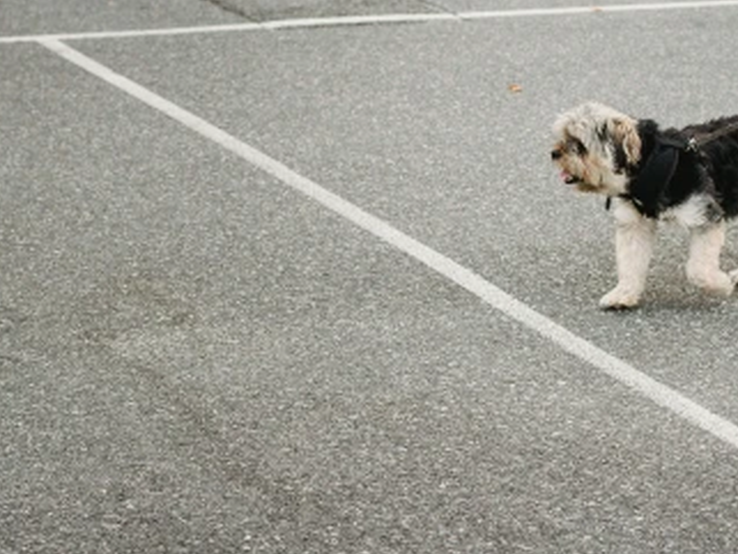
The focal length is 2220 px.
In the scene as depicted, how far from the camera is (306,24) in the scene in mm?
10217

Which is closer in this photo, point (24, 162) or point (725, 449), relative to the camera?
point (725, 449)

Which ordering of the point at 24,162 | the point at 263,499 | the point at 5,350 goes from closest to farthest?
the point at 263,499 < the point at 5,350 < the point at 24,162

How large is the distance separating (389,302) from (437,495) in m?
1.42

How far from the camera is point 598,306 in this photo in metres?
6.30

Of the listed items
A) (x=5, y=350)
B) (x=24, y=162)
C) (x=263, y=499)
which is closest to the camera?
(x=263, y=499)

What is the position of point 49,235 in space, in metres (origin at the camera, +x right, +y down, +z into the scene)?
(-0.99, -0.13, 6.91)

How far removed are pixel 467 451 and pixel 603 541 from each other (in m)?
0.58

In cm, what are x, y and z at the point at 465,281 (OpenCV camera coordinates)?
(28, 1, 648)

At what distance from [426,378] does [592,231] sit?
153 cm

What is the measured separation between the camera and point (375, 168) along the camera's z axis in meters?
7.74

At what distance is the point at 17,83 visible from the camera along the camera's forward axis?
9007mm

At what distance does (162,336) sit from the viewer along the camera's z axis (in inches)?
236

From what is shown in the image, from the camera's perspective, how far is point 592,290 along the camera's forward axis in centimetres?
647

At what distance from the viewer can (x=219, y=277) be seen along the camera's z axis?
6516 millimetres

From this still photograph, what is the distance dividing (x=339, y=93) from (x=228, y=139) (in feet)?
2.90

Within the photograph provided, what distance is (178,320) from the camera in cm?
613

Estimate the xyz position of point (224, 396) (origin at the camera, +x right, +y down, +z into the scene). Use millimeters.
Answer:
(-360, 296, 5555)

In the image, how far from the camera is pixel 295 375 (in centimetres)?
570

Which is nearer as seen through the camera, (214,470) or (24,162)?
(214,470)

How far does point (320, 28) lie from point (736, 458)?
533 cm

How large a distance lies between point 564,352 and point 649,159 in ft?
1.94
